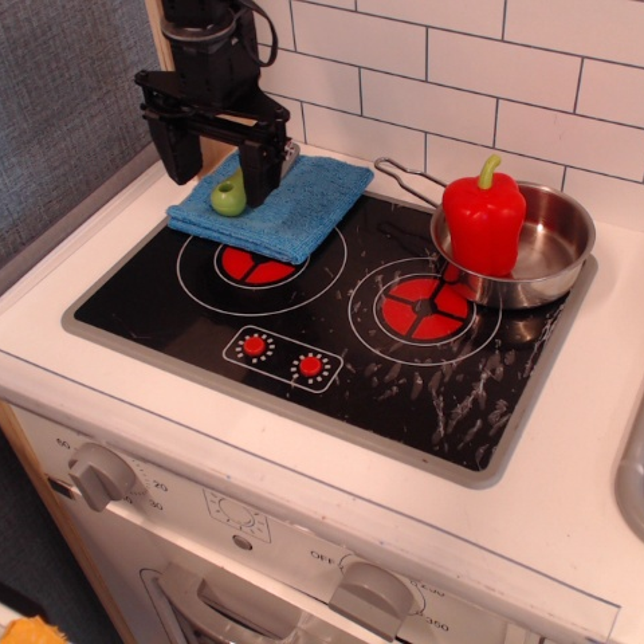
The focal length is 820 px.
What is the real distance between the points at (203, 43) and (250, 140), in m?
0.060
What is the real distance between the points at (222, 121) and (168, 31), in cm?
6.7
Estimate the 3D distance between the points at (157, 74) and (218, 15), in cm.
7.7
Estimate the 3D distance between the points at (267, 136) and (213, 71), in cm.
4.6
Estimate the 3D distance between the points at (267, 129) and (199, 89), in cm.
4.3
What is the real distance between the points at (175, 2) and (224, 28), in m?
0.028
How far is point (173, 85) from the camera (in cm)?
48.1
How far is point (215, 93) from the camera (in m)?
0.457
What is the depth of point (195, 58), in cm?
44.6
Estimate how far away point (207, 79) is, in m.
0.453
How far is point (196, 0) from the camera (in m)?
0.422
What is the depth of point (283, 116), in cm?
46.1
